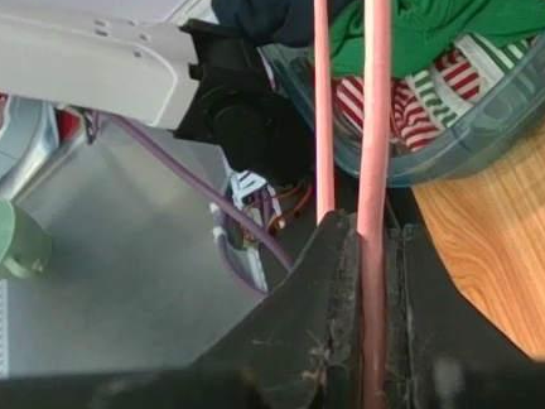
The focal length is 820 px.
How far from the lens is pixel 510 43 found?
1.782ft

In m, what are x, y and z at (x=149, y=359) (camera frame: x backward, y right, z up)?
(-0.747, -0.103, -0.134)

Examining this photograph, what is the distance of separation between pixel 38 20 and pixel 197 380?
515mm

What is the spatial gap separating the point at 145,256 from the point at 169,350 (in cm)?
11.2

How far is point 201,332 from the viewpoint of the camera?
27.99 inches

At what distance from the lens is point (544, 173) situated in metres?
0.525

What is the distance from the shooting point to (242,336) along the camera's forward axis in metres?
0.091

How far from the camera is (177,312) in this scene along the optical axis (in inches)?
29.24

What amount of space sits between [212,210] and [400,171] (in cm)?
28.5

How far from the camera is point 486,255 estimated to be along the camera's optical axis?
53.9 centimetres

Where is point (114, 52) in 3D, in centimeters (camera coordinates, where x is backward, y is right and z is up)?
(-53.7, -10.0, 9.9)

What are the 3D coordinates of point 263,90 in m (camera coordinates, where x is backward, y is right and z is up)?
(-0.581, -0.005, 0.082)

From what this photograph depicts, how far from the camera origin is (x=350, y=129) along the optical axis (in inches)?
23.16

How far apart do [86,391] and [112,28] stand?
533 mm

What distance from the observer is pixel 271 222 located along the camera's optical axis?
69.0 cm

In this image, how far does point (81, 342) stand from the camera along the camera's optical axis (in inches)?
32.80
